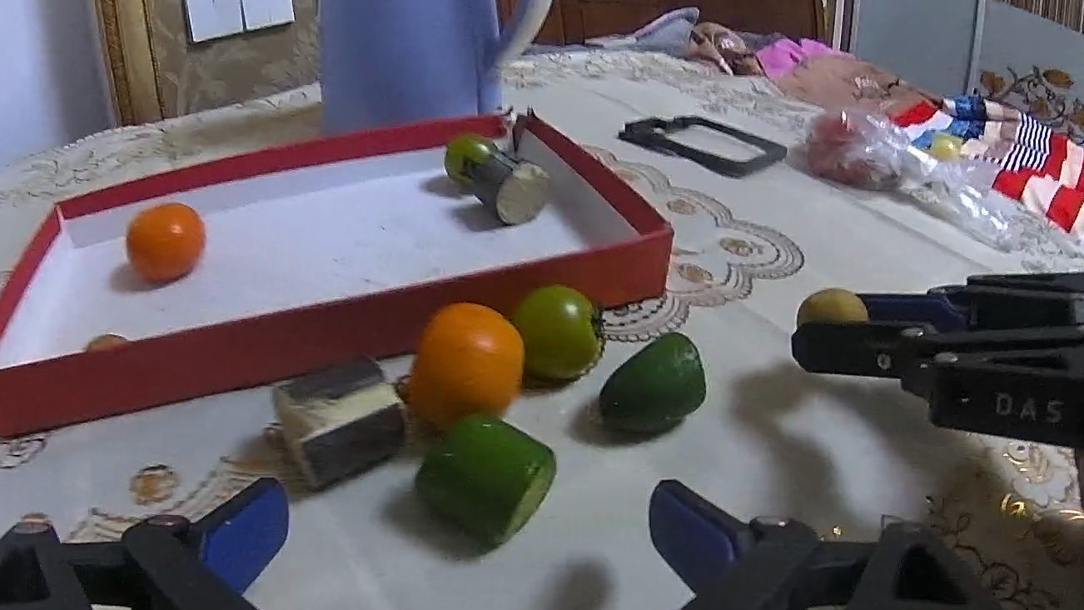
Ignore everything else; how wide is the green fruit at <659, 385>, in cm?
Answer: 2.8 cm, roughly.
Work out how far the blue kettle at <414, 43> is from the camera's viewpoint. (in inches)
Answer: Its depth is about 16.2 in.
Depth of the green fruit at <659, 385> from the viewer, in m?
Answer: The camera is 0.202 m from the green fruit at <659, 385>.
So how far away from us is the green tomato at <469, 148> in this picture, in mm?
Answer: The camera is 363 mm from the green tomato at <469, 148>.
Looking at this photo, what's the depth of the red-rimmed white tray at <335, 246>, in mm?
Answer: That's 328 mm.
